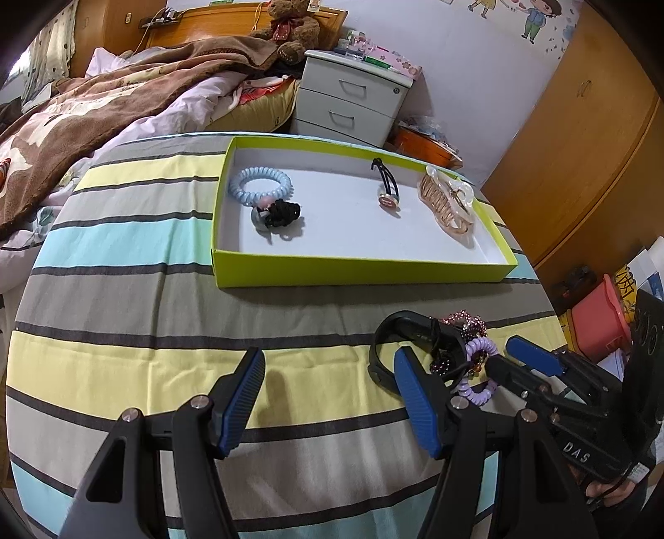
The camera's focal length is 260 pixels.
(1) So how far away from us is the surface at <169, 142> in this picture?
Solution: About 8.9 inches
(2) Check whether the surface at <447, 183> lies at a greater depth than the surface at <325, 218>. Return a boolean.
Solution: True
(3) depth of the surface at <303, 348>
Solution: About 5.7 inches
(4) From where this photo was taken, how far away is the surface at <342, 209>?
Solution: About 8.7 inches
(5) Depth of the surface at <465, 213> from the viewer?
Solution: About 8.9 inches
